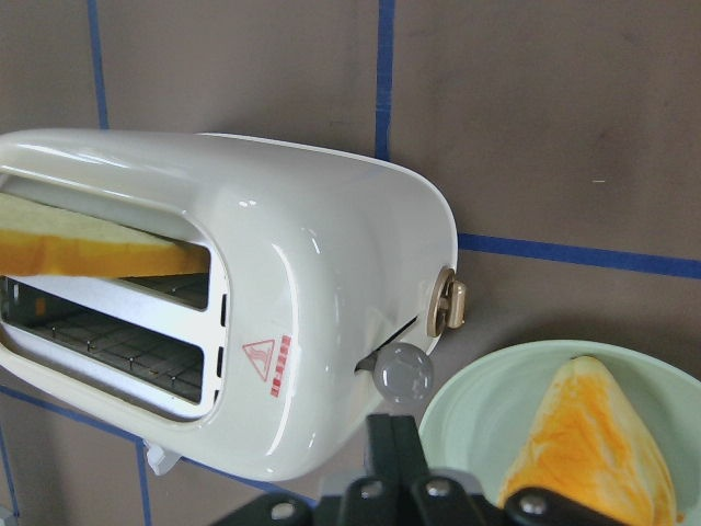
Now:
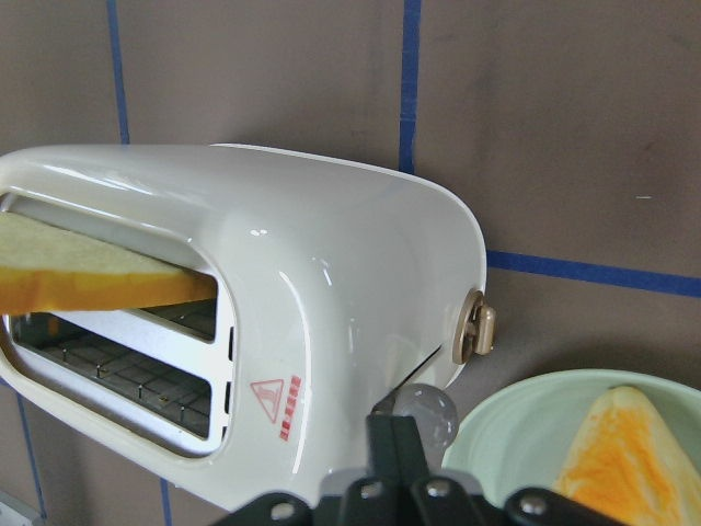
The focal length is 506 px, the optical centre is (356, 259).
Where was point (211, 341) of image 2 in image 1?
[204, 309]
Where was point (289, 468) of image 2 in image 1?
[279, 423]
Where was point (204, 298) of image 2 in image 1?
[194, 271]
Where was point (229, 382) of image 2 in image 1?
[221, 347]
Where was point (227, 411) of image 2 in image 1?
[219, 375]
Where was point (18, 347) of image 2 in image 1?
[6, 326]
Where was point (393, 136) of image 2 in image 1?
[369, 125]
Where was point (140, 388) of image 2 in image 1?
[131, 361]
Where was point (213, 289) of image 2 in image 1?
[204, 262]
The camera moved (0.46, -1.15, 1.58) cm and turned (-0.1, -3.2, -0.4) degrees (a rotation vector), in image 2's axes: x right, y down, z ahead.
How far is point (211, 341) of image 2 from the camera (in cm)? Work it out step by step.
Same point in image 1: (204, 309)
Lens distortion: small
Without the rotation = (204, 309) rotated by (0.1, 3.2, 0.4) degrees = (234, 306)
Disparity in y = 306 - 341 = -35 px
Pixels from centre = 306 - 259 = 47 px
Depth = (focal length * move down - pixels from centre * move ahead) / disparity = (506 * (-1.15) - 47 * 1.58) / (-35) = (-581.9 - 74.26) / (-35) = -656.16 / (-35) = 18.7 cm
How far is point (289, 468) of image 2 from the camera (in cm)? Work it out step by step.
Same point in image 1: (279, 423)
Lens distortion: small
Without the rotation = (279, 423) rotated by (0.1, 3.2, 0.4) degrees = (307, 420)
Disparity in y = 420 - 468 = -48 px
Pixels from centre = 420 - 259 = 161 px
Depth = (focal length * move down - pixels from centre * move ahead) / disparity = (506 * (-1.15) - 161 * 1.58) / (-48) = (-581.9 - 254.38) / (-48) = -836.28 / (-48) = 17.4 cm
